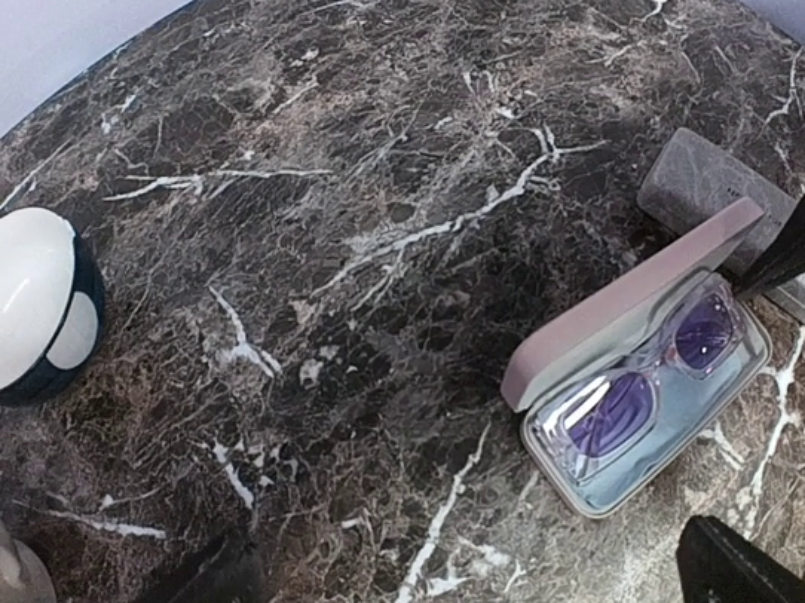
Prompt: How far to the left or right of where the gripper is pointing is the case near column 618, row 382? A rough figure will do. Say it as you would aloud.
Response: three inches to the right

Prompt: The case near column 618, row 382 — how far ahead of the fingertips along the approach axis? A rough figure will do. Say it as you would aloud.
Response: six inches

